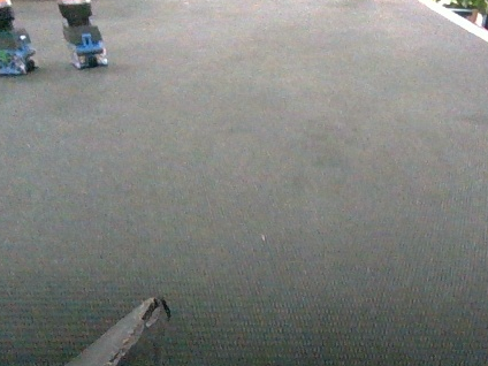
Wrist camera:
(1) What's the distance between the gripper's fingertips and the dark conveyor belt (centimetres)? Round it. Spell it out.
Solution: sixteen centimetres
